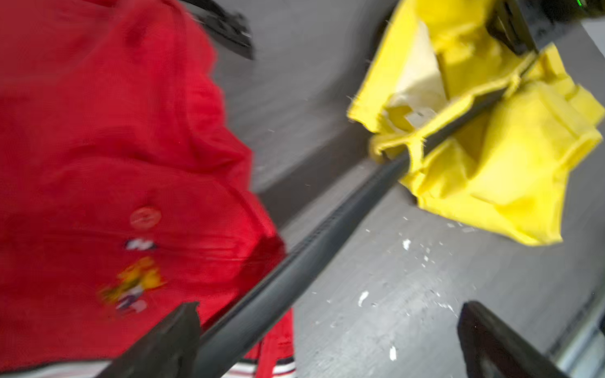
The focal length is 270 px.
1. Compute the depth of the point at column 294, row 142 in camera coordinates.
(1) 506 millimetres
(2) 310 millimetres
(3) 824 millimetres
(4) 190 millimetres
2
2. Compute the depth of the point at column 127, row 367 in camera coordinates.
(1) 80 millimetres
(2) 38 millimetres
1
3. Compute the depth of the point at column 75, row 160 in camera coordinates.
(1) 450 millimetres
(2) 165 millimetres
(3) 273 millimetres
2
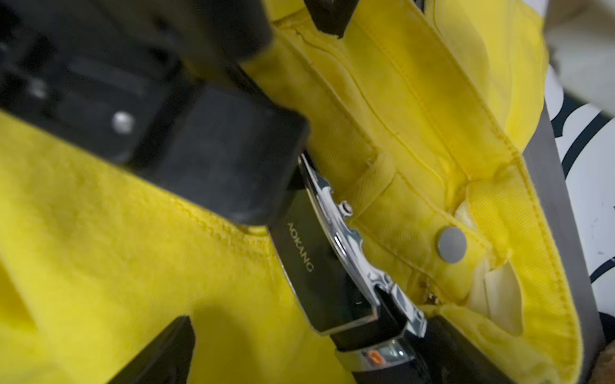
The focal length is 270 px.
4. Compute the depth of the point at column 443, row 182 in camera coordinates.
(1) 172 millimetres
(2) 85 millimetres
1
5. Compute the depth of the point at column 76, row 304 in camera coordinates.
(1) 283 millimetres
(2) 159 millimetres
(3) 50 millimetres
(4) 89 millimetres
4
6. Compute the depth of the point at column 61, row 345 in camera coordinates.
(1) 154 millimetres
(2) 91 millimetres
2
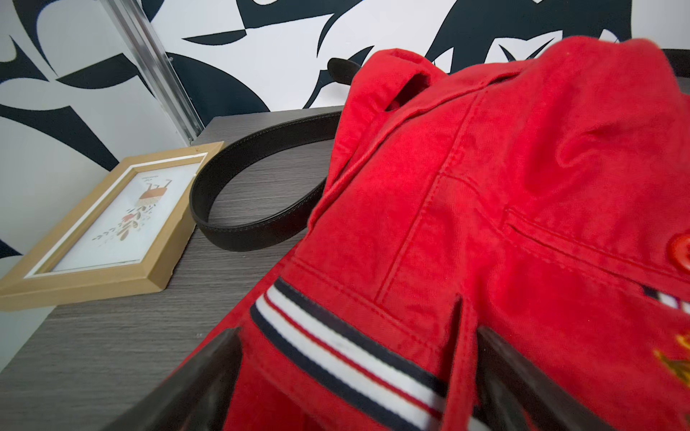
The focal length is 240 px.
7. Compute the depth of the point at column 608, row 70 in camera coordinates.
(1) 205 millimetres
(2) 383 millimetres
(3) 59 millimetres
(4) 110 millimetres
4
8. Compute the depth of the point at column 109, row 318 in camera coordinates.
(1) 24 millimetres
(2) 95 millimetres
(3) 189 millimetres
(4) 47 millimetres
3
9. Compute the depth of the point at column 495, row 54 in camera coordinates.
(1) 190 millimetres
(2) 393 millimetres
2
